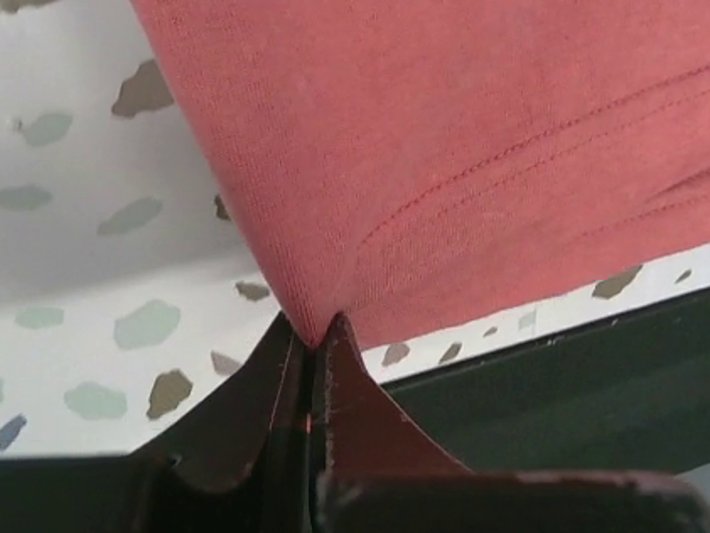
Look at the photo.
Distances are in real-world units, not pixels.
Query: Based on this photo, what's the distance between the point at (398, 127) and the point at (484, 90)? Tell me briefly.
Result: Close to 2.3cm.
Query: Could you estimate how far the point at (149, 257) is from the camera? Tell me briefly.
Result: That's 16.8cm.
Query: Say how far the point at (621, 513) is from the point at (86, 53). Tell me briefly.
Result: 13.5cm or so.
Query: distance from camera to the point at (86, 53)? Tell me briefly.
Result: Looks like 13.4cm.
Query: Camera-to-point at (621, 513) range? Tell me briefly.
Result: Looks like 3.3cm.
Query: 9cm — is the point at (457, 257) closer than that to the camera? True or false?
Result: False
